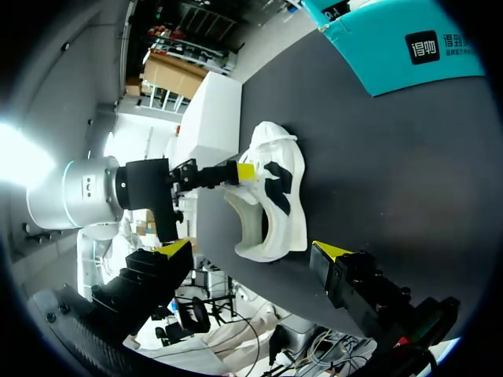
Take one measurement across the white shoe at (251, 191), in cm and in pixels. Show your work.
Real size ≈ 13.3 cm
Edges: (225, 193), (298, 190)
Apparent size = √((298 - 225)² + (193 - 190)²) = 73 px
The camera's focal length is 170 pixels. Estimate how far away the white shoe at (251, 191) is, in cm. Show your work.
Depth = focal length · real size / apparent size = 170 · 13.3 / 73 = 31.0 cm
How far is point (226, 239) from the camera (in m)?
0.529
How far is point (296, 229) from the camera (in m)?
0.279
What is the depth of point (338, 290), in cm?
6.1
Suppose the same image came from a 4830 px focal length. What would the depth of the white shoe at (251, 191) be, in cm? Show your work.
Depth = focal length · real size / apparent size = 4830 · 13.3 / 73 = 880.0 cm
